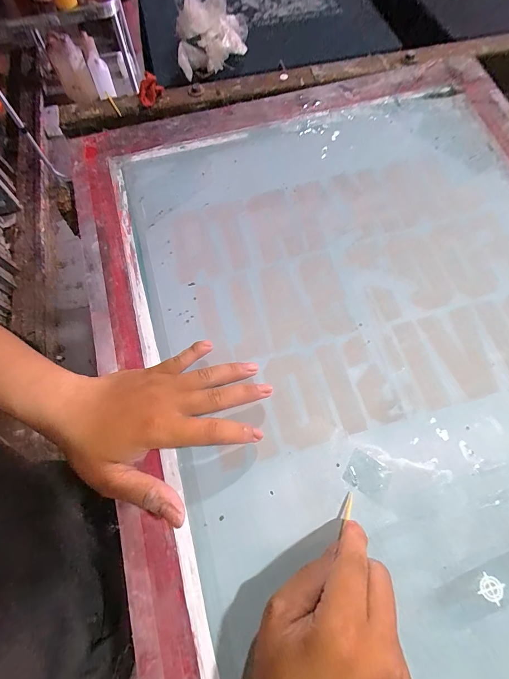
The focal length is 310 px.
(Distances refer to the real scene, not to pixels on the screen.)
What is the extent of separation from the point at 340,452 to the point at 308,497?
4.0 centimetres

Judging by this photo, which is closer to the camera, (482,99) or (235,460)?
(235,460)

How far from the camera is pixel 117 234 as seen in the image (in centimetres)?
28.5

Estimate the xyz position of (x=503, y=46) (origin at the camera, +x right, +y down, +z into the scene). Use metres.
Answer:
(0.334, -0.395, 0.442)

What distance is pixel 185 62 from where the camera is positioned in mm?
438

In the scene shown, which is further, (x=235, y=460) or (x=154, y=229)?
(x=154, y=229)

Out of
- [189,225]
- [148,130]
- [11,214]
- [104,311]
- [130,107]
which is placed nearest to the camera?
[104,311]

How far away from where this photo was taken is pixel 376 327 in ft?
0.87

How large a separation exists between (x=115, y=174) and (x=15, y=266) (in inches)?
49.72

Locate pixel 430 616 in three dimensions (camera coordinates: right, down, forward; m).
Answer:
(0.111, 0.176, 0.204)

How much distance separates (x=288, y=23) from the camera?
0.53 metres

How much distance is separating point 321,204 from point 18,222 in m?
1.55

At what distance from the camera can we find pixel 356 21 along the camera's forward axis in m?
0.56

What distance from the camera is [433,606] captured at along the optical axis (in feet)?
0.67

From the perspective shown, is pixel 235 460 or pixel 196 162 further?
pixel 196 162

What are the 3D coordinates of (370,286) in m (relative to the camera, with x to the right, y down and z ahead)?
(0.100, -0.045, 0.276)

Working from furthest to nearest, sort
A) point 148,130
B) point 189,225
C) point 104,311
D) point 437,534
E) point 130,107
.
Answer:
point 130,107 → point 148,130 → point 189,225 → point 104,311 → point 437,534

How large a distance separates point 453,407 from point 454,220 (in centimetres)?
17.2

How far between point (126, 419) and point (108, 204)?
0.705ft

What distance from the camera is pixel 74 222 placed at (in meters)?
0.33

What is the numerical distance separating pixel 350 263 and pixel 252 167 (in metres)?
0.14

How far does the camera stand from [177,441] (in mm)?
198

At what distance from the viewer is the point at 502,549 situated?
0.711ft
